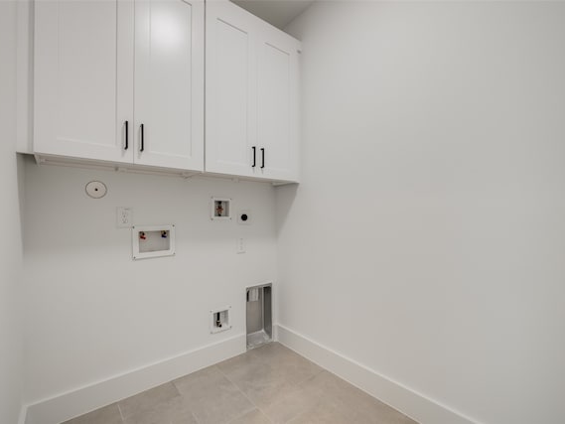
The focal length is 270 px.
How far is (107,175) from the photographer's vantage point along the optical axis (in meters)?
1.65

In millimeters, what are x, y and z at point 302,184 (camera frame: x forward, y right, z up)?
(2208, 166, 230)

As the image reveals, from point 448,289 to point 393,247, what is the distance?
0.35 m

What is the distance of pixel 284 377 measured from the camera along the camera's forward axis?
1.87 m

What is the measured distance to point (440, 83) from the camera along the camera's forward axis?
4.60 feet

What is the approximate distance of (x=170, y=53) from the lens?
155cm

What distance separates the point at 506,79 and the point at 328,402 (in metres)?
1.95

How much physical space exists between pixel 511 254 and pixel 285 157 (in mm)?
1506

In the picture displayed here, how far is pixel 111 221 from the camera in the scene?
166 centimetres

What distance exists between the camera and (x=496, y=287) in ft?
3.99

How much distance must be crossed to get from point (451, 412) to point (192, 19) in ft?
8.57

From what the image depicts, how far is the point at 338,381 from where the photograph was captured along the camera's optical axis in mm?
1832

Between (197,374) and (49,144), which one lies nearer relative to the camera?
(49,144)

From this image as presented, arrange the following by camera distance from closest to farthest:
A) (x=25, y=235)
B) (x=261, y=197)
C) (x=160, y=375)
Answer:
(x=25, y=235)
(x=160, y=375)
(x=261, y=197)

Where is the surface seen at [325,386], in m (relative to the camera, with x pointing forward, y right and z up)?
(1.77, 0.29, -1.16)

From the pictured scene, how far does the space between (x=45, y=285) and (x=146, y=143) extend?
3.08ft

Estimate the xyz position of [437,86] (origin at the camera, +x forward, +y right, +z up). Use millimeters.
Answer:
(1415, 830, 669)

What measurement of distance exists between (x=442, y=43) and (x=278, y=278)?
2043 millimetres

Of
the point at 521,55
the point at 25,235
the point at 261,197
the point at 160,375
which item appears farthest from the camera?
the point at 261,197

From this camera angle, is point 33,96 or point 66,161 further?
point 66,161

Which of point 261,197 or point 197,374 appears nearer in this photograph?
point 197,374

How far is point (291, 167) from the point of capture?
2153 mm

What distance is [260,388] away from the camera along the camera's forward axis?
1746 millimetres
